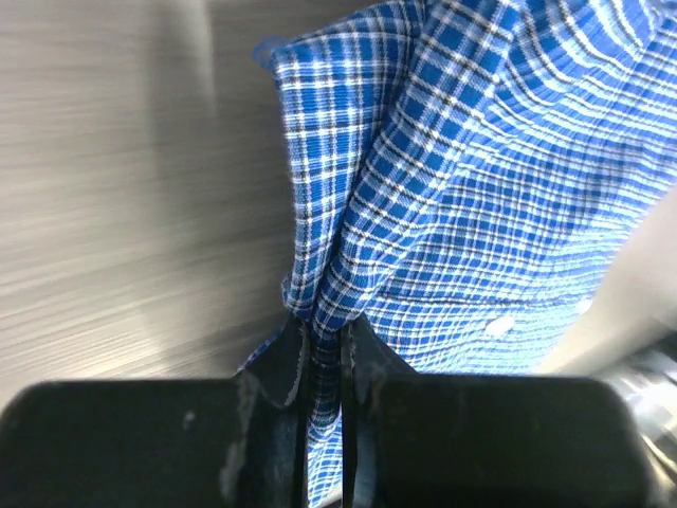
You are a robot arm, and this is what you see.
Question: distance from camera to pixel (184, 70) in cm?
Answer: 11.2

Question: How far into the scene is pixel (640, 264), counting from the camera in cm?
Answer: 32.9

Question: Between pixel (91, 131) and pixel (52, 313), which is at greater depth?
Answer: pixel (52, 313)

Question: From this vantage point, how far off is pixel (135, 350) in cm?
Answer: 16.0

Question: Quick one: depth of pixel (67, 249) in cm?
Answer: 12.7

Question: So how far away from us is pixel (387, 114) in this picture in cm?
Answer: 10.7

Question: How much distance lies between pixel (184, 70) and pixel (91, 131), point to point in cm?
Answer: 3.0

